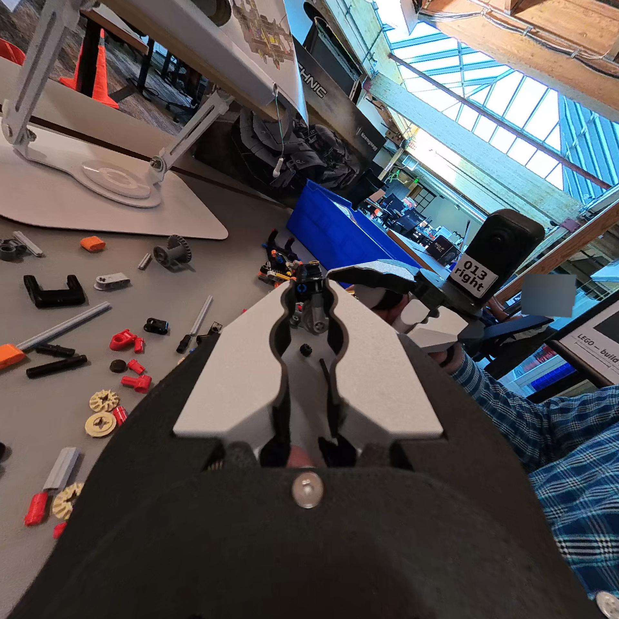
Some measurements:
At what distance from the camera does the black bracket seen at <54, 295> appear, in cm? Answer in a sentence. The distance between the lens and the black bracket seen at <54, 295> is 16.2 cm.
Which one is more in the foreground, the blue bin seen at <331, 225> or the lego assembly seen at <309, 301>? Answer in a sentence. Looking at the blue bin seen at <331, 225> and the lego assembly seen at <309, 301>, the camera sits closer to the lego assembly.
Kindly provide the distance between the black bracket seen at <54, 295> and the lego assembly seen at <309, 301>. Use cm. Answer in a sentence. The distance of the black bracket seen at <54, 295> from the lego assembly seen at <309, 301> is about 16.0 cm.
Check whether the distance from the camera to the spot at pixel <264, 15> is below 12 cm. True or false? False.
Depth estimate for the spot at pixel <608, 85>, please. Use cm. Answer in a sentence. From the viewpoint of this photo, the spot at pixel <608, 85> is 279.4 cm away.
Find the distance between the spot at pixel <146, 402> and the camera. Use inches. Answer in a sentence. Measured from the camera, the spot at pixel <146, 402> is 2.7 in away.
